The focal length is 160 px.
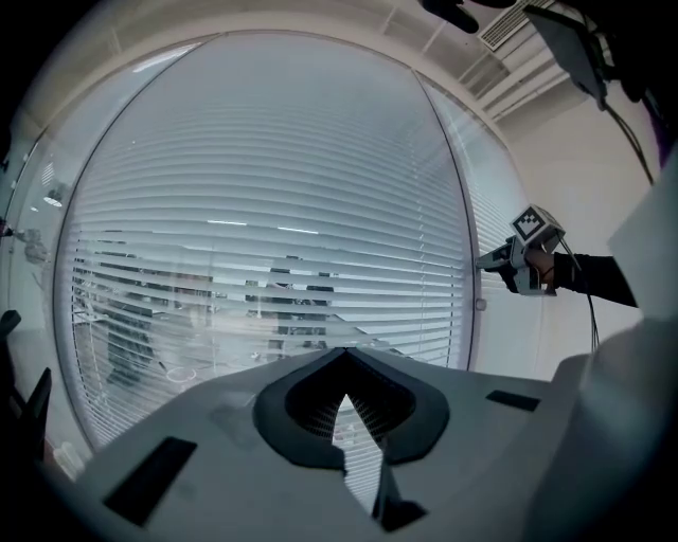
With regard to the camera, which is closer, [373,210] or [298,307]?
[298,307]

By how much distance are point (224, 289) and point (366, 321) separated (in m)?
0.211

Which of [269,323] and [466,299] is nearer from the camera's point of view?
[269,323]

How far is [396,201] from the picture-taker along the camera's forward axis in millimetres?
290

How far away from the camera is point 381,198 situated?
0.915ft

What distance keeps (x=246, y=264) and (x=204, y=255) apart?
62 mm

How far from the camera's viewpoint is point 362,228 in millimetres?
259

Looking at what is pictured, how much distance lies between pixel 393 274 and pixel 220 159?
1.161 feet

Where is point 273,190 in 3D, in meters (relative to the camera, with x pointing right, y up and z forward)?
(-0.104, 0.124, 0.219)

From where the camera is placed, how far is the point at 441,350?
0.292 metres

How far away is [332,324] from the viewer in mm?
226

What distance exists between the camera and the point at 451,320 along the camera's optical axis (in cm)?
31.0

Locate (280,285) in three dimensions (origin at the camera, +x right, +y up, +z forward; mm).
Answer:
(-84, -20, 209)

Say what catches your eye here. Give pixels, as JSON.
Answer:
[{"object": "ceiling vent", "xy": [504, 29]}]

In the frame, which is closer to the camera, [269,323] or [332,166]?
[269,323]

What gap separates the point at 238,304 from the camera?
189 millimetres

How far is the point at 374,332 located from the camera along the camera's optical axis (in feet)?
0.806

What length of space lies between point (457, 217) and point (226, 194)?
1.641 ft
